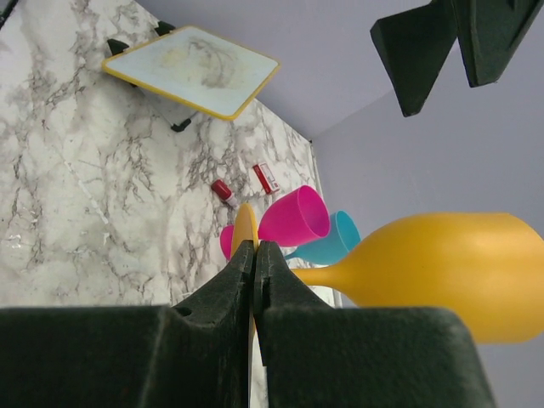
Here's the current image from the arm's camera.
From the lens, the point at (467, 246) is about 17.2 cm away.
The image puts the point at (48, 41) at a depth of 45.1 cm.
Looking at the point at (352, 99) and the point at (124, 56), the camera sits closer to the point at (124, 56).
